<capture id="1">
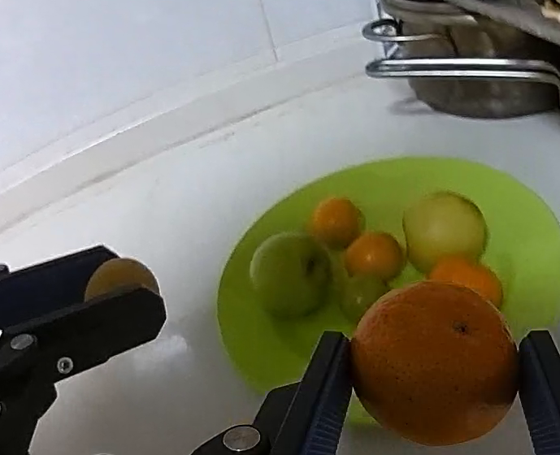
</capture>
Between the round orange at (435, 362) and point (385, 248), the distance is 19.6 cm.
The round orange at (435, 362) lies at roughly 10.1 cm from the camera.
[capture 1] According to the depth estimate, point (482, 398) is 9.8 cm from the camera.
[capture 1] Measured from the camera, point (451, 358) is 10.0 cm away.
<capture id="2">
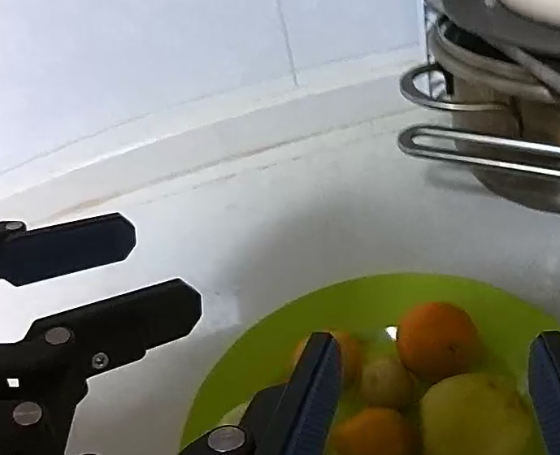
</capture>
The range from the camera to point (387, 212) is 36.6 cm.
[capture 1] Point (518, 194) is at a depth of 30.6 cm.
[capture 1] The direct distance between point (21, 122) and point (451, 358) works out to 56.4 cm.
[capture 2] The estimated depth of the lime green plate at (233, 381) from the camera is 27.0 cm.
